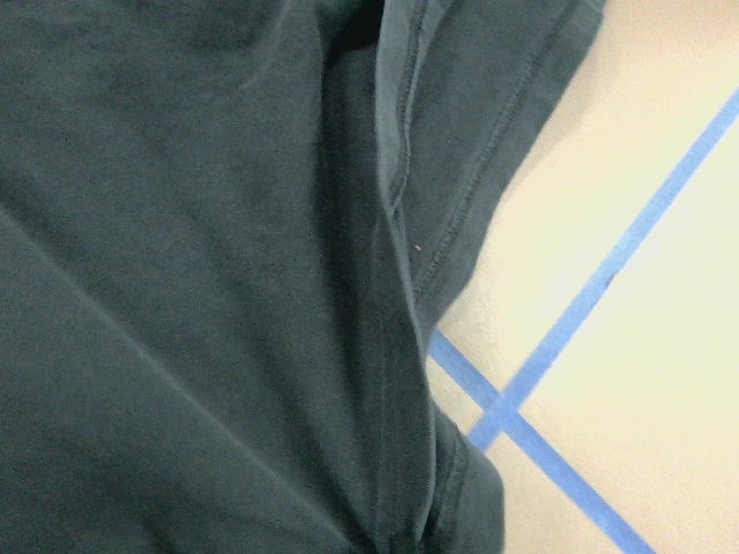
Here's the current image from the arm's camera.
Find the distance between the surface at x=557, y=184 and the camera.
About 24.6cm
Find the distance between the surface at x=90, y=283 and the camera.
About 18.2cm
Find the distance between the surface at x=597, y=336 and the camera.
About 23.2cm
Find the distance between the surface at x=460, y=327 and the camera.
About 21.6cm
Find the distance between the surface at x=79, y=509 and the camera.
About 16.6cm
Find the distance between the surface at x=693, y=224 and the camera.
About 26.3cm
